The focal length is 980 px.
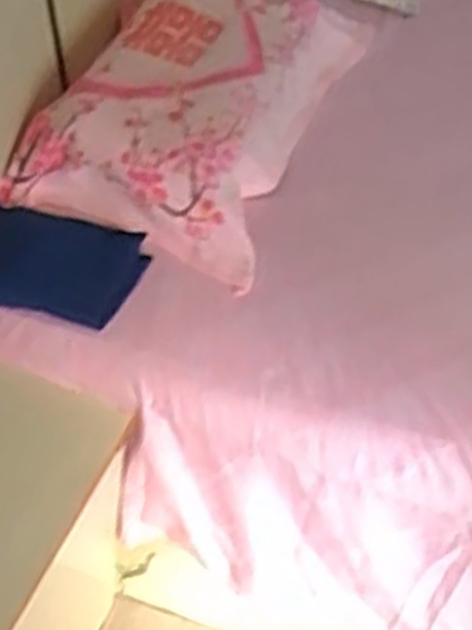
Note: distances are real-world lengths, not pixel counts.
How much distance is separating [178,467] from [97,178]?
363 mm

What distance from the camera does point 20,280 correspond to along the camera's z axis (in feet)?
3.631

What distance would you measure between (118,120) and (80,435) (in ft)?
1.264

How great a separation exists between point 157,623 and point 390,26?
3.280 ft

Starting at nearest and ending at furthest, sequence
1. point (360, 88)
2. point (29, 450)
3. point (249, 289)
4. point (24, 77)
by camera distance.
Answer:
1. point (29, 450)
2. point (249, 289)
3. point (24, 77)
4. point (360, 88)

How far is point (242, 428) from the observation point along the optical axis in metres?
1.068

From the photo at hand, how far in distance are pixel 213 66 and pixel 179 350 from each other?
406mm

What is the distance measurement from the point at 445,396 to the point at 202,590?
0.476 metres

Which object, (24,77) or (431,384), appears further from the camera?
(24,77)

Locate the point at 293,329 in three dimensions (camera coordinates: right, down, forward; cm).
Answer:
(6.8, 1.8, 118.0)

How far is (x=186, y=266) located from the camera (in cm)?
117.6

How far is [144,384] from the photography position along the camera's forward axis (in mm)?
1066

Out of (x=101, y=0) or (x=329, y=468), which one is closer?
(x=329, y=468)

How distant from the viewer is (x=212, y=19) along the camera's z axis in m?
1.312

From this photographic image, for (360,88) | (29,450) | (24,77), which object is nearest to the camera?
(29,450)

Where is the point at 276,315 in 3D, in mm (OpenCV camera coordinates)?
(48, 1, 1194)

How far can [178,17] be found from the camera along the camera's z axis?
1326 millimetres

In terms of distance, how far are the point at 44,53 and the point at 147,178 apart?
0.875 feet

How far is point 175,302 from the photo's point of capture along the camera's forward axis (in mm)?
1140

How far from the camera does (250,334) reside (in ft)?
3.713

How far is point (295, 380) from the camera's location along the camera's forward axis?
1.102 meters

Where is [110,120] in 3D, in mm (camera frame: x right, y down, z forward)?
(-152, -232, 1186)
